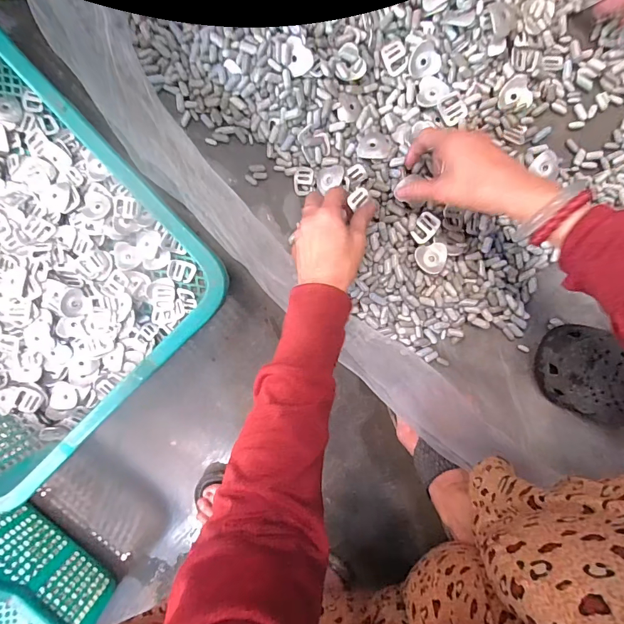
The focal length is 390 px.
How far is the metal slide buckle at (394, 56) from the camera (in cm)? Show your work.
Endpoints: (390, 42), (400, 74)
True size ≈ 3.8 cm
Apparent size = √((400 - 390)² + (74 - 42)²) = 34 px
Distance from the camera = focal length · true size / apparent size = 390 · 3.8 / 34 = 43.6 cm
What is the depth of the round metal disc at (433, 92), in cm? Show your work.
Endpoints: (417, 92), (450, 92)
True size ≈ 3.7 cm
Apparent size = 450 - 417 = 33 px
Distance from the camera = focal length · true size / apparent size = 390 · 3.7 / 33 = 43.7 cm
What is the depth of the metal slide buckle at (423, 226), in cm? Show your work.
Endpoints: (436, 216), (416, 243)
True size ≈ 3.7 cm
Apparent size = √((436 - 416)² + (243 - 216)²) = 34 px
Distance from the camera = focal length · true size / apparent size = 390 · 3.7 / 34 = 42.4 cm
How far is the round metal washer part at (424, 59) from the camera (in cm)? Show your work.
Endpoints: (424, 41), (424, 76)
True size ≈ 4.0 cm
Apparent size = 76 - 41 = 35 px
Distance from the camera = focal length · true size / apparent size = 390 · 4.0 / 35 = 44.6 cm
